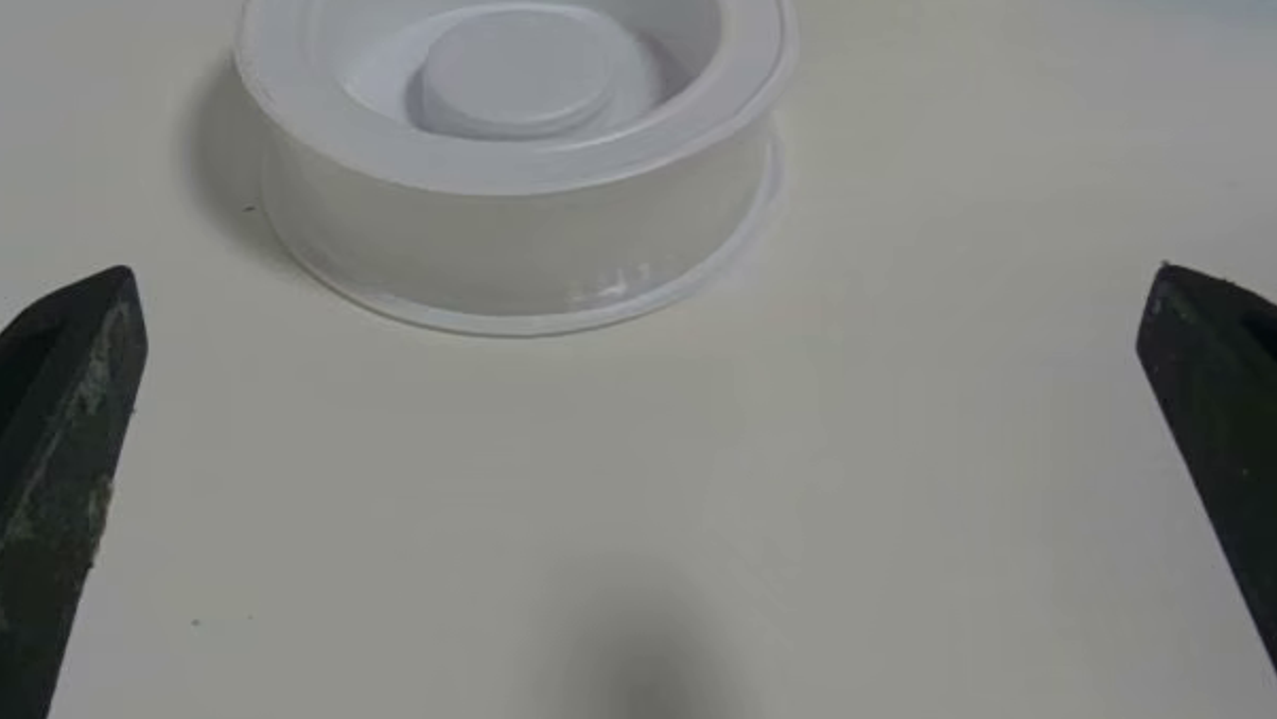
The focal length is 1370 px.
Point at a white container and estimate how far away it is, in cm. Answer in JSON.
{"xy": [516, 41], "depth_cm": 27.8}
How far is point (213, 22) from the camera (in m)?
0.320
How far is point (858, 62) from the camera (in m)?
0.302
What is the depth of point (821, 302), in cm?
25.1
